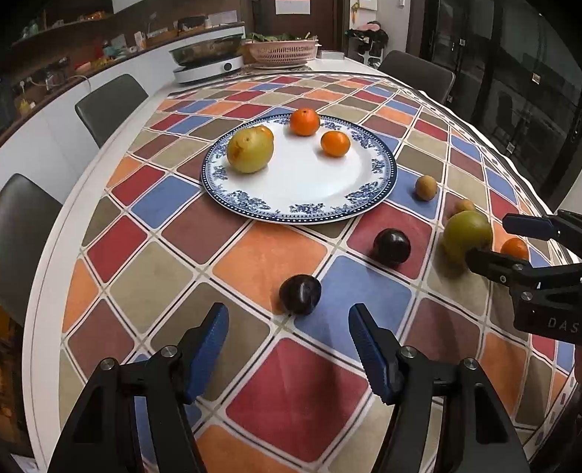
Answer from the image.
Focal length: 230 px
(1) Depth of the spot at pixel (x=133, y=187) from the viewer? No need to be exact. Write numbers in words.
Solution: Ten inches
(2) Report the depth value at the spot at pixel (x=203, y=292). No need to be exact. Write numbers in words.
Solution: Six inches
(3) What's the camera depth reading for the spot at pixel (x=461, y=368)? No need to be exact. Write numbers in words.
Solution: Two inches
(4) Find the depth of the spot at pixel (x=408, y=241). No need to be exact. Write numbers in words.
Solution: Six inches
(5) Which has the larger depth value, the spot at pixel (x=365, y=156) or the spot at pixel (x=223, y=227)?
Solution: The spot at pixel (x=365, y=156)
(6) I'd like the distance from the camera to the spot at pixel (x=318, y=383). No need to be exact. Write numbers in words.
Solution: Five inches
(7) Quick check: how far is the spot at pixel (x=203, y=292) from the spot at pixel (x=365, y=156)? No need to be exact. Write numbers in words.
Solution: Nine inches
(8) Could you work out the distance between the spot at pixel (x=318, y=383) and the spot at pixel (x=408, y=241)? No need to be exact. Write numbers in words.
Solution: Five inches
